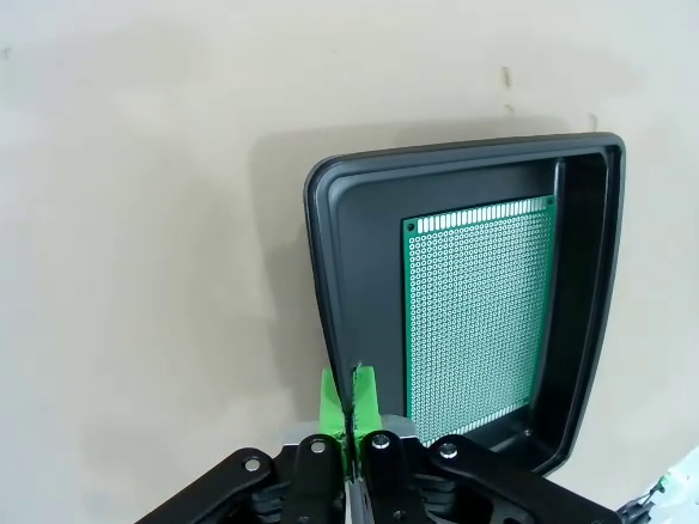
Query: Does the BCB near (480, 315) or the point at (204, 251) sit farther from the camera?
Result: BCB near (480, 315)
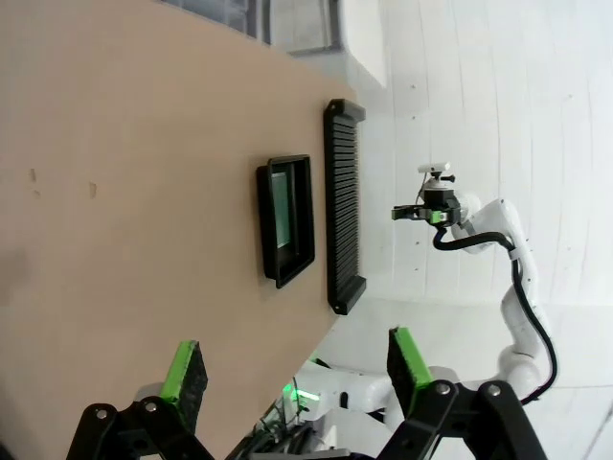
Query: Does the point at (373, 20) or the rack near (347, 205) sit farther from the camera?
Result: point at (373, 20)
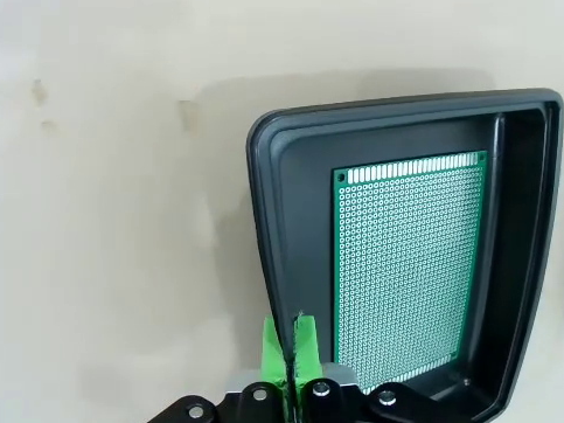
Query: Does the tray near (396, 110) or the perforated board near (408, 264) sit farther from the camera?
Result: perforated board
